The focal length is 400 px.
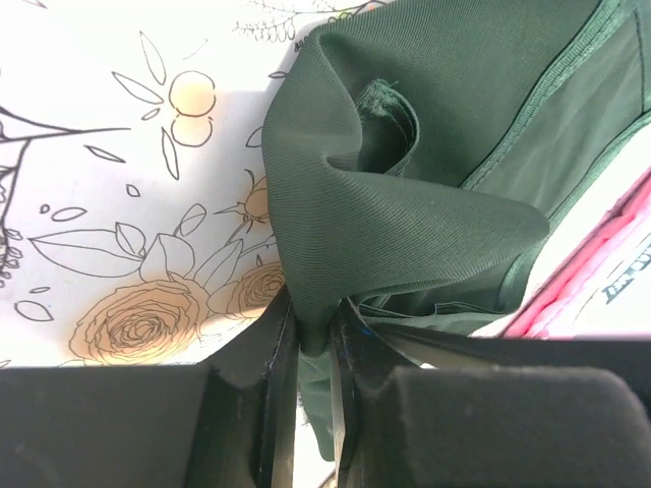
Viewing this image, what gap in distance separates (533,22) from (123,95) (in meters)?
0.12

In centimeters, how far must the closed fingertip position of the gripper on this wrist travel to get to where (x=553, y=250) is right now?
26.2

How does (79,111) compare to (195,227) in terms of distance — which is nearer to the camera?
(79,111)

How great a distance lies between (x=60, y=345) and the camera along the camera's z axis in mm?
107

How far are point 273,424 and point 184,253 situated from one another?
61 mm

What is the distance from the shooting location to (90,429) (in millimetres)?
31

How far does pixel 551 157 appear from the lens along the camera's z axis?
22.7 centimetres

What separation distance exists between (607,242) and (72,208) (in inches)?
16.44

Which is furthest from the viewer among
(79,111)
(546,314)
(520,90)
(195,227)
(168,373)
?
(546,314)

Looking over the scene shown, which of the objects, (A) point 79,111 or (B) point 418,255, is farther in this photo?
(B) point 418,255

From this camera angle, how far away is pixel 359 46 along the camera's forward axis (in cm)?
10.0

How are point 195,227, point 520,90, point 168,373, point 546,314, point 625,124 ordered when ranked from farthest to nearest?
point 546,314, point 625,124, point 520,90, point 195,227, point 168,373

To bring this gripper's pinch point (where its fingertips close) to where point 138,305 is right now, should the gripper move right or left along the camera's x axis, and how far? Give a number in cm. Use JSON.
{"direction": "left", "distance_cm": 5.0}

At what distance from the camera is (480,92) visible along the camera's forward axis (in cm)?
13.3

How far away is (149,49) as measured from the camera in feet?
0.25

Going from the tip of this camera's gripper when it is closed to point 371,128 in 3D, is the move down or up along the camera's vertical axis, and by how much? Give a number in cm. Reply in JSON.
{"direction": "up", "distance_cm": 5.4}

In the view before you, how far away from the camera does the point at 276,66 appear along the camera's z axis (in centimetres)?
9.3

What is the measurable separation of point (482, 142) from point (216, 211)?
10.6 centimetres

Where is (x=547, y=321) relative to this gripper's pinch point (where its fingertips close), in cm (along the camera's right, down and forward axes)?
(21.7, 5.1, 22.0)

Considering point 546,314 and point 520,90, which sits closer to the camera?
point 520,90

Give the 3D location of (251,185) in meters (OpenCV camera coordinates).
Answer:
(-0.018, -0.017, 0.110)

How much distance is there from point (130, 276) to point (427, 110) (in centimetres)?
10.2

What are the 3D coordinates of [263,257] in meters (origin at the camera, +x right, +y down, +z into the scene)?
(-0.018, 0.003, 0.131)

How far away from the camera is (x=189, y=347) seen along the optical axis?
13.7cm

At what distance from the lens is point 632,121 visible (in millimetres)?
253

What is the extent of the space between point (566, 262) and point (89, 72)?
40.9cm

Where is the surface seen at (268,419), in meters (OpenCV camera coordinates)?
(-0.008, 0.027, 0.061)
